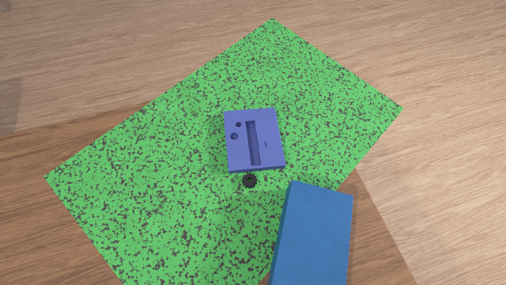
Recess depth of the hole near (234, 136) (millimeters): 10
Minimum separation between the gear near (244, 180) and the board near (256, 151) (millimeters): 5
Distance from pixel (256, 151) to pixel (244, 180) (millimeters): 69
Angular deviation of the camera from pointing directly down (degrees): 26
